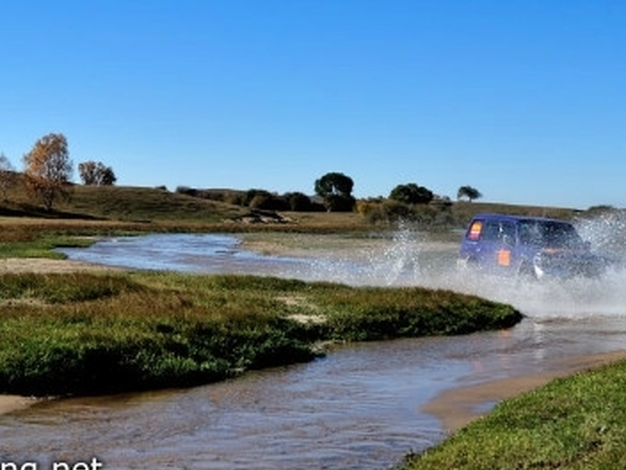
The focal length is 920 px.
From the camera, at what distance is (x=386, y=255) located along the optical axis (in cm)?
5609

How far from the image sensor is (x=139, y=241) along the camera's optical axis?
73686 millimetres

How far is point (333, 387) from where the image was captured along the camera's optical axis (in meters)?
14.9

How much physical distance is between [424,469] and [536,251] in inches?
798

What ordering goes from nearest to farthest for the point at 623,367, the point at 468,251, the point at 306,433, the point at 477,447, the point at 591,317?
the point at 477,447, the point at 306,433, the point at 623,367, the point at 591,317, the point at 468,251

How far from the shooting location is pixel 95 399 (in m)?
13.4

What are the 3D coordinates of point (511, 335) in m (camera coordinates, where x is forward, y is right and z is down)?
(22.24, 4.71, 2.40)

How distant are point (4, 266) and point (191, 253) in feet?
74.7

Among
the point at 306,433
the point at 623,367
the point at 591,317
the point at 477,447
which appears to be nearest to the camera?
the point at 477,447

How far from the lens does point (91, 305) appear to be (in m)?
20.0

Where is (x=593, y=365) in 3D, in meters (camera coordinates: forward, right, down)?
(17.37, 5.17, 2.42)

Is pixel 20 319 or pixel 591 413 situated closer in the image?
pixel 591 413

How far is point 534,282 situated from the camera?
28.6m

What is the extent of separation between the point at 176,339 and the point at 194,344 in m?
0.37

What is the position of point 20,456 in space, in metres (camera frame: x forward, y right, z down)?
(9.93, -3.21, 2.43)

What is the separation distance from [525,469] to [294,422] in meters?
4.37

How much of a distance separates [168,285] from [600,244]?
26.2m

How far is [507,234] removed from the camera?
28899mm

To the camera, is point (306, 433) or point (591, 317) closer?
point (306, 433)

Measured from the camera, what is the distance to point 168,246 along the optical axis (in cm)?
6588

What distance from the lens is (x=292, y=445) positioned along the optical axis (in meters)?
10.8

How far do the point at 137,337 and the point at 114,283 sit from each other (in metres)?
9.45
